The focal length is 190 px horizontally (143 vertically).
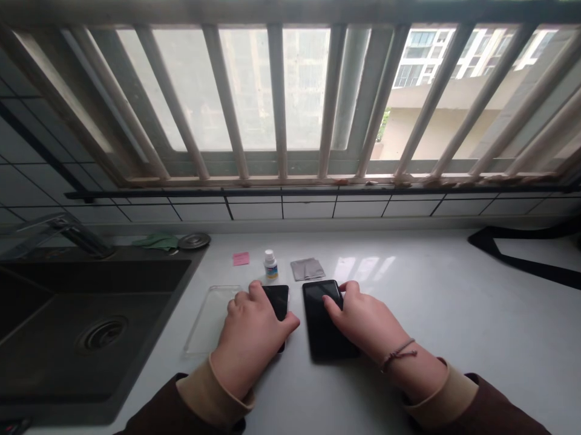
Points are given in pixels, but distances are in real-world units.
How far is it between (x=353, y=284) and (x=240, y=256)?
289mm

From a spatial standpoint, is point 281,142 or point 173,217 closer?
point 281,142

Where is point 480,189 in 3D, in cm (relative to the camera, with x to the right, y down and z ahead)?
(51.5, -10.1, 52.1)

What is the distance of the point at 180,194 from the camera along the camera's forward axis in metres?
0.513

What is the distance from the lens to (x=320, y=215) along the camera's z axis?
57.5cm

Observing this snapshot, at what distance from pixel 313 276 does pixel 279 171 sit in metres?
0.351

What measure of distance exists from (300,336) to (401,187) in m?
0.501

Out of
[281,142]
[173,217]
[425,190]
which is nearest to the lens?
[281,142]

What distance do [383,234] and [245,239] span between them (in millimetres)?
417

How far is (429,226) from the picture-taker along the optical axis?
59.2 cm

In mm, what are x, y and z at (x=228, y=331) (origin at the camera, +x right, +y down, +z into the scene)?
(-88, 219, 277)

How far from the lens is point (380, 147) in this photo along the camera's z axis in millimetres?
2713

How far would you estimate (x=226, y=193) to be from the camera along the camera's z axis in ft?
1.692

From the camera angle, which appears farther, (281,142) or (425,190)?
(425,190)

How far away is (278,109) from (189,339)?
0.587 metres

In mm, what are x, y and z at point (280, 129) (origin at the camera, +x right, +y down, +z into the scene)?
(-21, -246, 409)

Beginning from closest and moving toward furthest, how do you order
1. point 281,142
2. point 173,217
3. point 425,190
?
point 281,142
point 425,190
point 173,217

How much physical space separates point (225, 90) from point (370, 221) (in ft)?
1.786

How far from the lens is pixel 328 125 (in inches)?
16.12

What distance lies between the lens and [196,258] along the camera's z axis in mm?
515

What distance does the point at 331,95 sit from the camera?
36.5 centimetres

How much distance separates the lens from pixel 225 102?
379 millimetres
